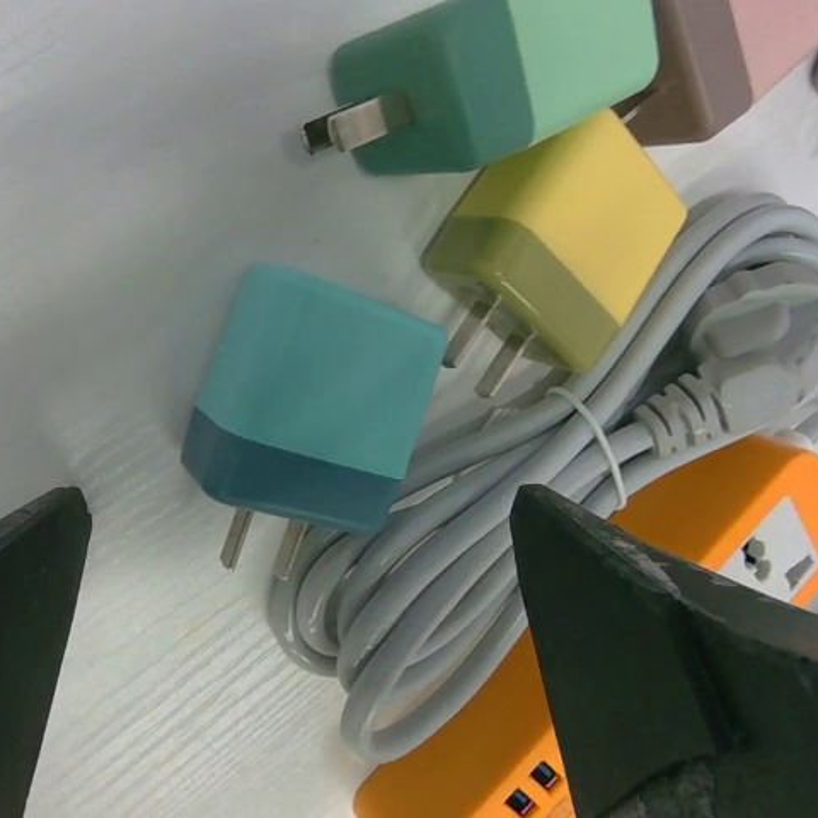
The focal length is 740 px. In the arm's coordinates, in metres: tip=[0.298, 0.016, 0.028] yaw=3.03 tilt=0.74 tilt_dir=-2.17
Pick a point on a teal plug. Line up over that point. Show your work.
Teal plug: at (484, 72)
Where the gripper would land: (298, 503)
Error right in the image ≈ 0.024 m
Error up in the image ≈ 0.078 m
Image right, in the arm's axes = (cos(yaw), sin(yaw)) = (cos(3.03), sin(3.03)) = (-0.994, 0.111)
Image up, in the arm's axes = (-sin(yaw), cos(yaw)) = (-0.111, -0.994)
Move = error right × image right + error up × image up = 0.024 × (-0.994, 0.111) + 0.078 × (-0.111, -0.994) = (-0.033, -0.075) m
Target = tip + move = (0.298, 0.016) + (-0.033, -0.075) = (0.265, -0.059) m
Distance to move = √((-0.033)² + (-0.075)²) = 0.082 m
Lined up before the move (within 0.02 m)? 0.082 ≥ 0.02, so no
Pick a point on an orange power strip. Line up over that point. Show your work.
Orange power strip: at (760, 524)
Where the gripper would land: (298, 503)
Error right in the image ≈ 0.126 m
Error up in the image ≈ -0.022 m
Image right, in the arm's axes = (cos(yaw), sin(yaw)) = (cos(3.03), sin(3.03)) = (-0.994, 0.111)
Image up, in the arm's axes = (-sin(yaw), cos(yaw)) = (-0.111, -0.994)
Move = error right × image right + error up × image up = 0.126 × (-0.994, 0.111) + (-0.022) × (-0.111, -0.994) = (-0.123, 0.036) m
Target = tip + move = (0.298, 0.016) + (-0.123, 0.036) = (0.175, 0.052) m
Distance to move = √((-0.123)² + 0.036²) = 0.128 m
Lined up before the move (within 0.02 m)? 0.128 ≥ 0.02, so no
